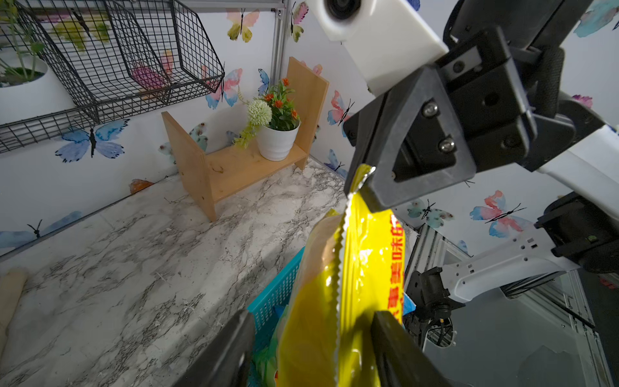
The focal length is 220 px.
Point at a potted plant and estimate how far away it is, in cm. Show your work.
Pixel: (274, 124)
Edges: (247, 109), (299, 126)
Span in pixels = sqrt((299 - 247)**2 + (126 - 109)**2) = 55 px
Physical span ~ 14.9 cm
Depth = focal length * physical span / span in pixels = 220 * 14.9 / 55 = 59.6 cm
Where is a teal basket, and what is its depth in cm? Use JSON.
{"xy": [274, 296], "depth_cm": 43.3}
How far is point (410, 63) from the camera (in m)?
0.129
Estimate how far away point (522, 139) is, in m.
0.109
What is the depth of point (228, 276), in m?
0.506
